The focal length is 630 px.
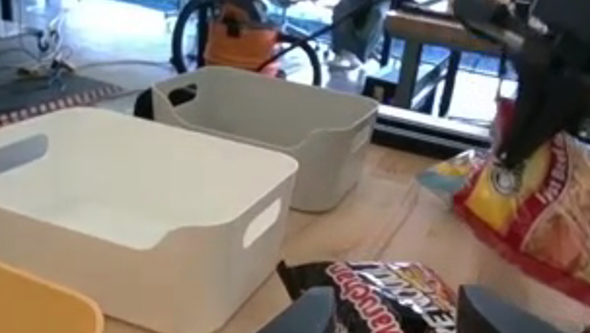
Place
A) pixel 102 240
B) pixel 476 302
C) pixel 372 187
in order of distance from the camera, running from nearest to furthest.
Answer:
pixel 476 302, pixel 102 240, pixel 372 187

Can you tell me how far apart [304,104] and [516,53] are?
27.8 cm

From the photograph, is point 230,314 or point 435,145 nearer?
point 230,314

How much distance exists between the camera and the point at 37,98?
3211mm

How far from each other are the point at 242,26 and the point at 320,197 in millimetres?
3111

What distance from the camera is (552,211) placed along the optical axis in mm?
413

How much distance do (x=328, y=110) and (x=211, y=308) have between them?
12.58 inches

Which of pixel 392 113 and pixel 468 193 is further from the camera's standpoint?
pixel 392 113

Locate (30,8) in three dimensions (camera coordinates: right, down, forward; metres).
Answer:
(-1.513, -0.900, 3.774)

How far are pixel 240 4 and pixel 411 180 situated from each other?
9.860 feet

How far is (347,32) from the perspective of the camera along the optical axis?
11.422ft

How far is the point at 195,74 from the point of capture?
67.1 centimetres

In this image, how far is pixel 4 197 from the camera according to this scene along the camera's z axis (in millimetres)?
450

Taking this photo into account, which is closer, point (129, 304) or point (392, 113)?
point (129, 304)

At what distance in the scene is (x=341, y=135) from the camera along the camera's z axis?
55.1 centimetres

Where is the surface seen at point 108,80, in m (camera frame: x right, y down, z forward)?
(-1.011, -0.461, 3.542)

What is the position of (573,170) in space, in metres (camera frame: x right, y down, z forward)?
(0.191, 0.003, 0.420)

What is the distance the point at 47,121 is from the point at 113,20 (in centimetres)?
420.8

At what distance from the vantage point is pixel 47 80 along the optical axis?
3.480m

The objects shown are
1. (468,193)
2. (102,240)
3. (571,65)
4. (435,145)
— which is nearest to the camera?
(102,240)

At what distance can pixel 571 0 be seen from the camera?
36.1 centimetres

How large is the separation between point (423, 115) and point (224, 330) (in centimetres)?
49.5

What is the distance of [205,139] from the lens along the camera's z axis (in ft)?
1.597
